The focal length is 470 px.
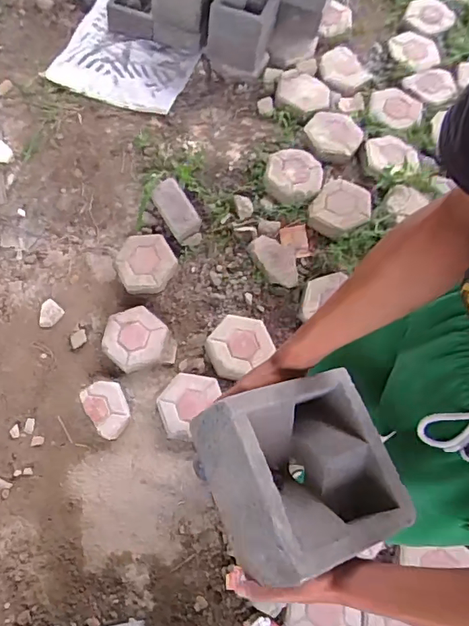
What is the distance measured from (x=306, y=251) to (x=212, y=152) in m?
0.500

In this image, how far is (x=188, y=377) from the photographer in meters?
1.424

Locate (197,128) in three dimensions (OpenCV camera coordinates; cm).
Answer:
(-15.9, -67.8, 182.3)

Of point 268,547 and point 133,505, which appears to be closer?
point 268,547

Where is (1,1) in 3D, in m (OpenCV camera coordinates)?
(-0.957, -1.243, 1.883)

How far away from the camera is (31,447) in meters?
1.369

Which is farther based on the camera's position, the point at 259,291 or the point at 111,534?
the point at 259,291

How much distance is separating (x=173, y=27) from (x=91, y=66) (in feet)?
1.125

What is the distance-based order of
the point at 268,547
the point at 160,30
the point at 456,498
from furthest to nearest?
the point at 160,30, the point at 456,498, the point at 268,547

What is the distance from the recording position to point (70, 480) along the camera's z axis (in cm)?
134.2

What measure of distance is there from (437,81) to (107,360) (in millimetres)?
1626

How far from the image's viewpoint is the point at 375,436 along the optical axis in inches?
23.99

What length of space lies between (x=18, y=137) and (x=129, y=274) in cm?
70.1

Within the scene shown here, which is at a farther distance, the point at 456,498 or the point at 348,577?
the point at 456,498

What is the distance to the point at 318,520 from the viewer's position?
0.523m

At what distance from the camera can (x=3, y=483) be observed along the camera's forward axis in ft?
4.305

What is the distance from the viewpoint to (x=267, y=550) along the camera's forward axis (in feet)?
1.593

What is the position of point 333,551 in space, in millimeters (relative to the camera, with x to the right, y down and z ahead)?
(98, 249, 488)

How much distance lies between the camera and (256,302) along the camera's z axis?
1596 mm

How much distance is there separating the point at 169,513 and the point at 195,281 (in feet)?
2.455

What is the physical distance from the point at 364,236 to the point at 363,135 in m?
0.429

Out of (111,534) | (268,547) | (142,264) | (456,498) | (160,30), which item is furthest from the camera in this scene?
(160,30)

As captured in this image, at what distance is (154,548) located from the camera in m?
1.286
